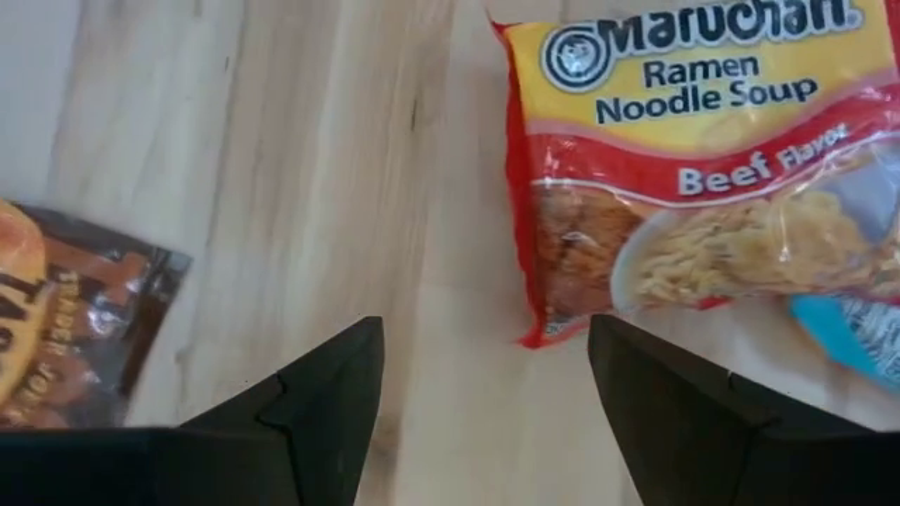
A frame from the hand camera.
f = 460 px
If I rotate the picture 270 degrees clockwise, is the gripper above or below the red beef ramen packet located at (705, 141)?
below
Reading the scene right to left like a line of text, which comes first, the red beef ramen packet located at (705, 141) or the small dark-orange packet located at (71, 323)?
the red beef ramen packet
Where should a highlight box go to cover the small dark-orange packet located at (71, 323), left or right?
left
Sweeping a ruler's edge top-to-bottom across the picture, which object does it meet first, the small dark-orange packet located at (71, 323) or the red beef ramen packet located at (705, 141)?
the red beef ramen packet
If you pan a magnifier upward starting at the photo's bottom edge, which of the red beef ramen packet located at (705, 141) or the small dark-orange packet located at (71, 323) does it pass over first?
the small dark-orange packet
